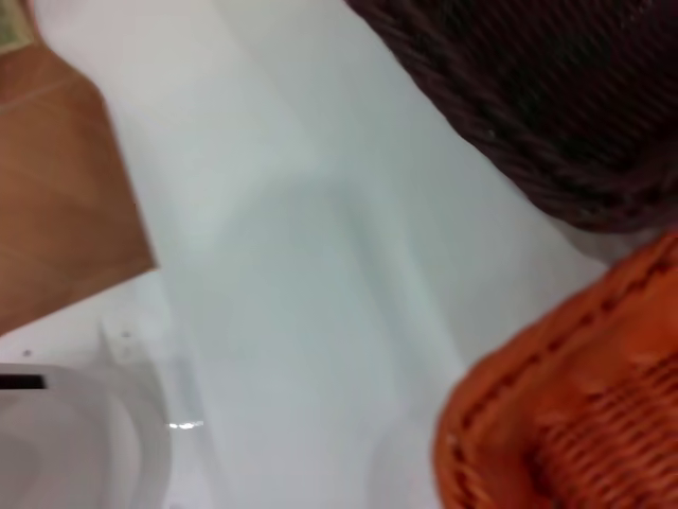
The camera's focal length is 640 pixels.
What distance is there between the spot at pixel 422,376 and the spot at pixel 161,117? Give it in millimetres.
179 mm.
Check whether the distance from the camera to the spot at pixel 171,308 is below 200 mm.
No.
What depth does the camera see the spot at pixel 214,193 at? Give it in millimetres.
311 mm.
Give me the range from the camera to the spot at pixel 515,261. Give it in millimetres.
284 mm.
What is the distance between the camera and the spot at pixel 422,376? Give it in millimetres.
284 mm.
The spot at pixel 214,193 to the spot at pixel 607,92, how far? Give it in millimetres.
188 mm.
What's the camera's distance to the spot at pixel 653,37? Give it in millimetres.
296 mm.
